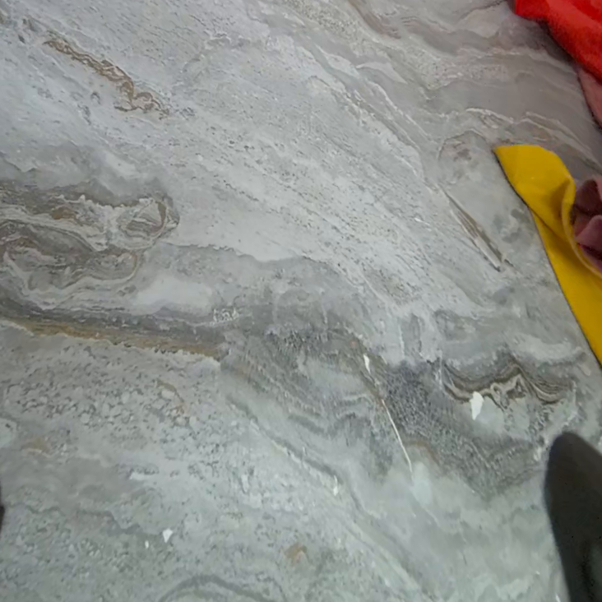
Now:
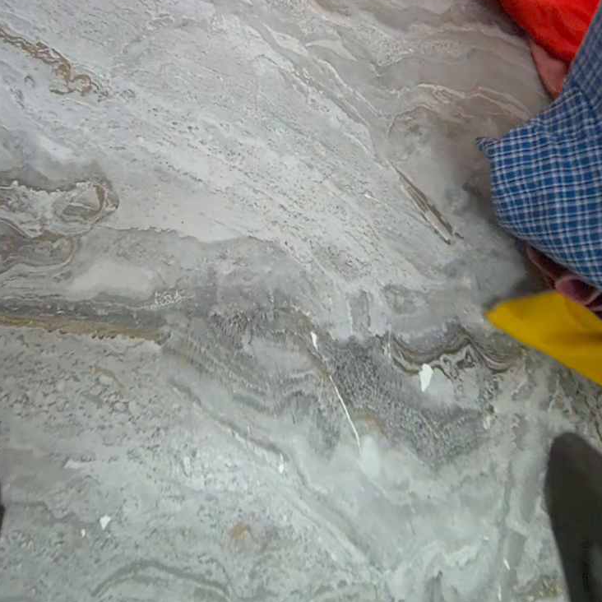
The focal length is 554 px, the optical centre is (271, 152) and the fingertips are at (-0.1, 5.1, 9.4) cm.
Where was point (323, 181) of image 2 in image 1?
[375, 203]
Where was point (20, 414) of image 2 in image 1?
[87, 424]
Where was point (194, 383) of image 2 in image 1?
[251, 401]
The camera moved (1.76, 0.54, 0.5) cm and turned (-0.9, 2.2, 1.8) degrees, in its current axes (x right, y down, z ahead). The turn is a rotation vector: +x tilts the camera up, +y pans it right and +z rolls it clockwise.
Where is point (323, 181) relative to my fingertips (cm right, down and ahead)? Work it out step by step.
In image 1: (375, 203)
Lens distortion: small
Corrected for the turn = (375, 203) rotated by (0.9, -2.2, -1.8) degrees = (354, 191)
Shift in x = 354 - 323 = 31 px
Pixels from centre = 354 - 271 = 83 px
Depth = (focal length * move right - pixels from centre * move ahead) / shift = (554 * 1.76 - 83 * 0.5) / 31 = (975.04 - 41.5) / 31 = 933.54 / 31 = 30.1 cm
Right of the camera = (x - centre x) * depth / focal length = (323 - 271) * 30.1 / 554 = 2.8 cm
Down from the camera = (y - centre y) * depth / focal length = (181 - 152) * 30.1 / 554 = 1.6 cm
Offset = (right, down, depth) - fingertips = (2.8, 1.6, 30.1) - (-0.1, 5.1, 9.4) = (2.9, -3.5, 20.7) cm
Would closing now pinch that exact spot? no
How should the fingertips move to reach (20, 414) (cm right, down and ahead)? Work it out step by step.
In image 1: (87, 424)
Lens distortion: small
Corrected for the turn = (87, 424) rotated by (0.9, -2.2, -1.8) degrees = (73, 423)
Shift in x = 73 - 20 = 53 px
Pixels from centre = 73 - 271 = -198 px
Depth = (focal length * move right - pixels from centre * move ahead) / shift = (554 * 1.76 - (-198) * 0.5) / 53 = (975.04 - (-99)) / 53 = 1074.04 / 53 = 20.3 cm
Right of the camera ≈ -9.1 cm
Down from the camera ≈ 8.9 cm
Offset = (right, down, depth) - fingertips = (-9.1, 8.9, 20.3) - (-0.1, 5.1, 9.4) = (-9.0, 3.8, 10.9) cm
Would closing now pinch that exact spot? no
